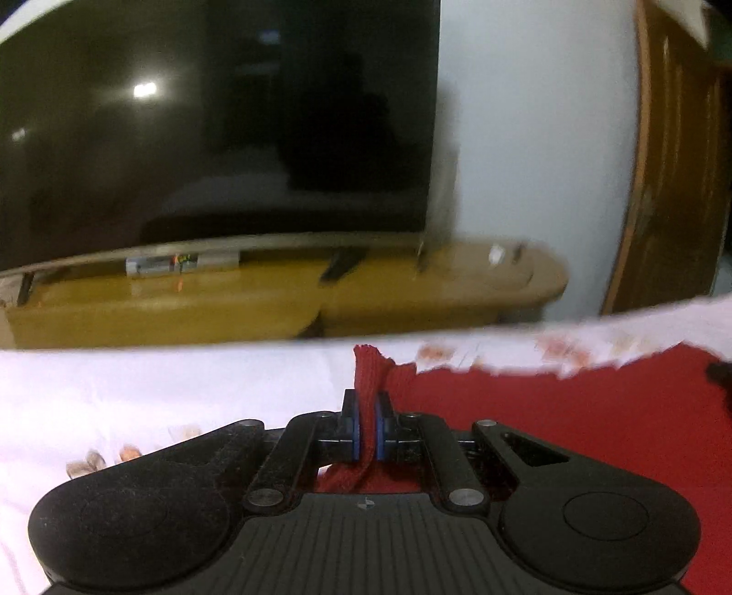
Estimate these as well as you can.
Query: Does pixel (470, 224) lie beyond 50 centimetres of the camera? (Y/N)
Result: Y.
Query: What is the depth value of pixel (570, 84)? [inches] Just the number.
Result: 32.0
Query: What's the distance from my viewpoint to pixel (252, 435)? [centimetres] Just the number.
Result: 8.8
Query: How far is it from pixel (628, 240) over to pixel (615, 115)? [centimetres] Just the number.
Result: 49.0
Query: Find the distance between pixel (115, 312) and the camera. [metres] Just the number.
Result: 0.545
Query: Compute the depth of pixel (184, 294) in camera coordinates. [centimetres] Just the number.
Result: 61.2
